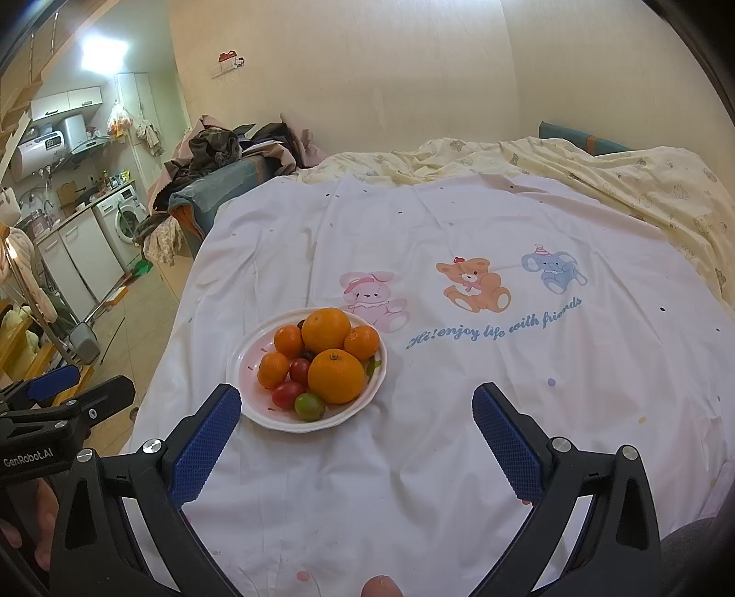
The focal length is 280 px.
Looking through the camera, the spot at (x=448, y=501) is about 188 mm away.
Looking through the camera, the spot at (x=441, y=486) is about 201 mm away.
Looking through the camera, the spot at (x=136, y=332) is about 1338 mm away.
Looking through the camera, the spot at (x=321, y=328) is about 343 mm away.
Looking through the camera, the spot at (x=238, y=362) is about 340 mm away.
